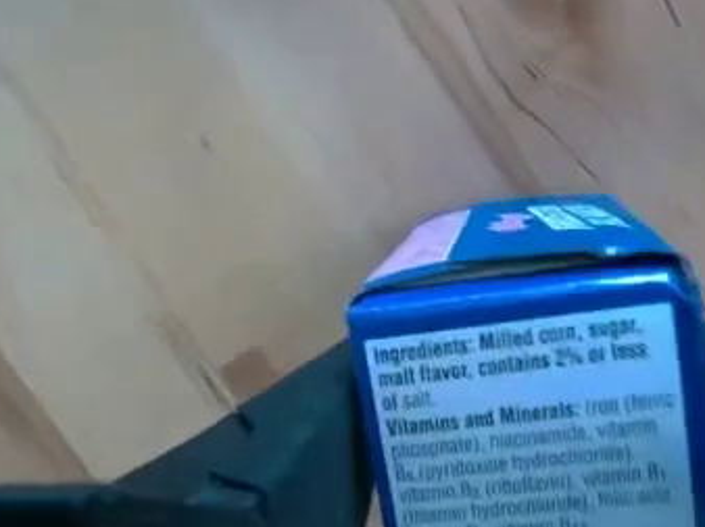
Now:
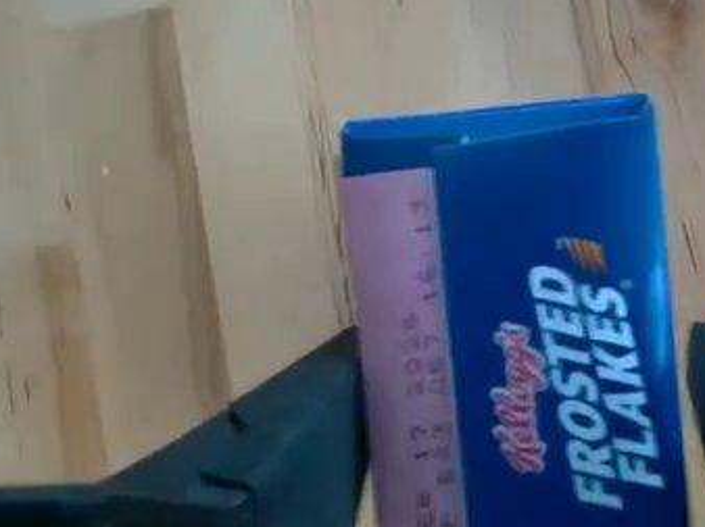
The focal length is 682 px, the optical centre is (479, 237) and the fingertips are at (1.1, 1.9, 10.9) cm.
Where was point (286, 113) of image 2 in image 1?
[128, 323]
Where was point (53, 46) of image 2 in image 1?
out of view
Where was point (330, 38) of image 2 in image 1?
[142, 224]
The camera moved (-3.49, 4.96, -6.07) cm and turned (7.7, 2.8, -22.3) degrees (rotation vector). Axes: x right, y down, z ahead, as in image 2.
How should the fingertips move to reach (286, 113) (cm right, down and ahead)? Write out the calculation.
In image 1: (128, 323)
Lens distortion: small
With the camera's turn undone = (128, 323) rotated by (-7.7, -2.8, 22.3) degrees = (56, 266)
Shift in x = 56 − 286 = -230 px
Pixels from centre = 56 − 479 = -423 px
Depth = (focal length × move right − pixels from centre × move ahead) ÷ shift = (682 × (-3.49) − (-423) × (-6.07)) ÷ (-230) = (-2380.18 − 2567.61) ÷ (-230) = -4947.79 ÷ (-230) = 21.5 cm
Right of the camera = (x − centre x) × depth ÷ focal length = (286 − 479) × 21.5 ÷ 682 = -6.1 cm
Down from the camera = (y − centre y) × depth ÷ focal length = (113 − 237) × 21.5 ÷ 682 = -3.9 cm
Offset = (right, down, depth) − fingertips = (-6.1, -3.9, 21.5) − (1.1, 1.9, 10.9) = (-7.2, -5.8, 10.6) cm
Between the fingers? no
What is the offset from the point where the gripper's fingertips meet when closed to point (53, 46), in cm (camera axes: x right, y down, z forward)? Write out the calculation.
In image 1: out of view, so can't triangulate
Depth ≈ 21.7 cm
Right of the camera ≈ -13.8 cm
Down from the camera ≈ -6.2 cm
Offset = (right, down, depth) − fingertips = (-13.8, -6.2, 21.7) − (1.1, 1.9, 10.9) = (-14.9, -8.1, 10.8) cm
Between the fingers? no
